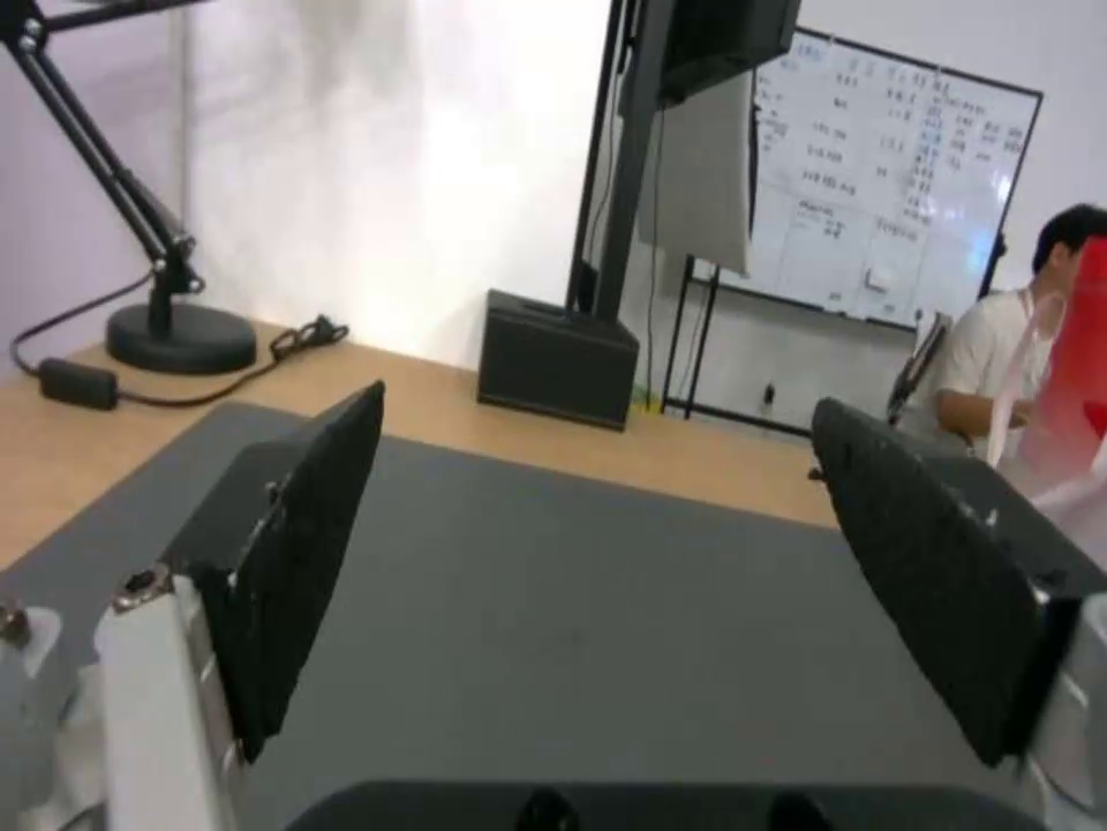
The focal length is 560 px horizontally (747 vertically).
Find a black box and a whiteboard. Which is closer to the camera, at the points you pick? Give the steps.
Black box: at (559, 361), depth ≈ 72.1 cm
Whiteboard: at (889, 154), depth ≈ 283.2 cm
Depths: 72.1 < 283.2
Answer: black box
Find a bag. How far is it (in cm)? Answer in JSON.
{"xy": [1059, 465], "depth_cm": 46.6}
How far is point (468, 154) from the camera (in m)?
0.779
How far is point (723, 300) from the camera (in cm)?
307.6
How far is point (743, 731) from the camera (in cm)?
34.9
